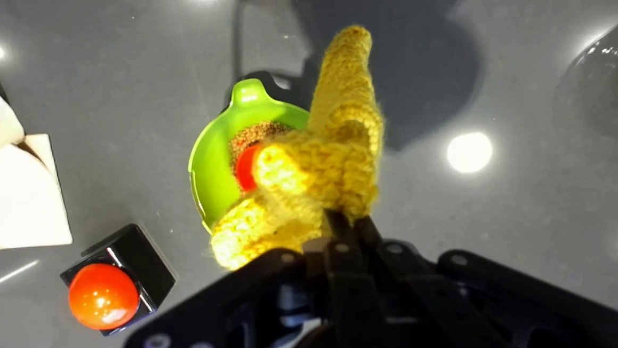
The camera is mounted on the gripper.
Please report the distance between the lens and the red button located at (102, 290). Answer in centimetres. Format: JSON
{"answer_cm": 48.5}

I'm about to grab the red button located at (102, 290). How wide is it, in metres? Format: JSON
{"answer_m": 0.083}

